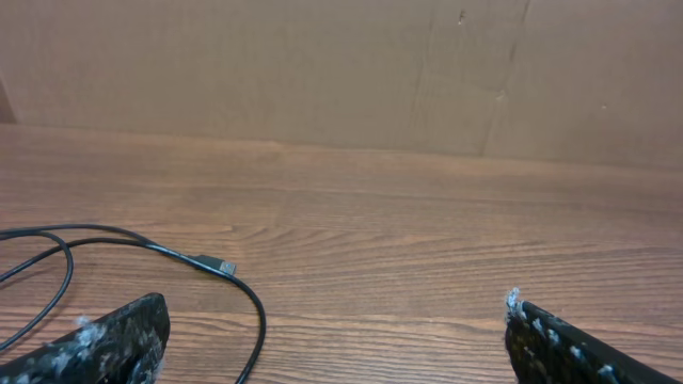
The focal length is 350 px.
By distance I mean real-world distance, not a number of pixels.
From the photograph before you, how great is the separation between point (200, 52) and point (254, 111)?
12.1 cm

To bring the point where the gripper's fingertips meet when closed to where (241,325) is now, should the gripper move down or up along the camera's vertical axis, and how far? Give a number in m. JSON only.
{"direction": "down", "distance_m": 0.076}

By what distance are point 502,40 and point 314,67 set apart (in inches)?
11.97

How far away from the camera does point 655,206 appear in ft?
1.739

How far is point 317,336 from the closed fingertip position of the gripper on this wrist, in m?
0.206

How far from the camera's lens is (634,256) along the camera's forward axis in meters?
0.414

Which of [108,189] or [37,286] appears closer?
[37,286]

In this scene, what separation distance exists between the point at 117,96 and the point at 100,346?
0.628 m

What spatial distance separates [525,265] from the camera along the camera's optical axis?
38.4 cm

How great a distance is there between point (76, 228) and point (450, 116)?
1.841 feet

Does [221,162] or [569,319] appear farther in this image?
[221,162]

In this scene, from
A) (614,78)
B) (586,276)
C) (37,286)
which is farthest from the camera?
(614,78)

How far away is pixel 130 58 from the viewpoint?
54.3 cm

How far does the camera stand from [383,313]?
30.9 centimetres

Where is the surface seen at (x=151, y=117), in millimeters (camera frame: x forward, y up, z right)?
(591, 128, -328)

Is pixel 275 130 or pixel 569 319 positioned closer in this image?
pixel 569 319

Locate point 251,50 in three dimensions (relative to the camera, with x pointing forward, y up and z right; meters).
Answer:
(0.544, 0.224, -0.144)

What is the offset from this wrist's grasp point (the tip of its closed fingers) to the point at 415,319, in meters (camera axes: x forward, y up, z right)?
(0.211, -0.079, 0.066)

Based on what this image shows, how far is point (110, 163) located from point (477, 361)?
1.720 feet

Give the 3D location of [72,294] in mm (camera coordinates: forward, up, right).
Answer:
(295, -88, -233)

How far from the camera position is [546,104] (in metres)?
0.604

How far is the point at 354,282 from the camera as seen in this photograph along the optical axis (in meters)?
0.338

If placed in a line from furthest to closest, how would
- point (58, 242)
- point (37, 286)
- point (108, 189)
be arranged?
point (108, 189) → point (58, 242) → point (37, 286)

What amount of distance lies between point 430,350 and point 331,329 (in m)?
0.082

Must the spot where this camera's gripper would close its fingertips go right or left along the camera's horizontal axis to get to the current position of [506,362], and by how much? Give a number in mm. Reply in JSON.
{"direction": "right", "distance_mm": 133}

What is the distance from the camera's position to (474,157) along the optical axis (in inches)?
24.87

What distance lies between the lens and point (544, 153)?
0.650 m
